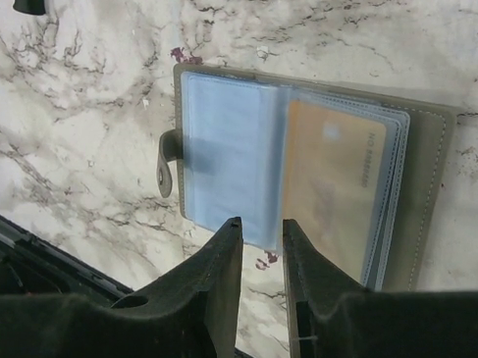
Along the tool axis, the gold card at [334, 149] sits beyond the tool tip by 5 cm.
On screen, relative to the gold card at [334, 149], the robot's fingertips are lower.
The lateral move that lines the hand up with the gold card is 3 cm to the right.
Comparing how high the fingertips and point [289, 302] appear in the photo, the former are higher.
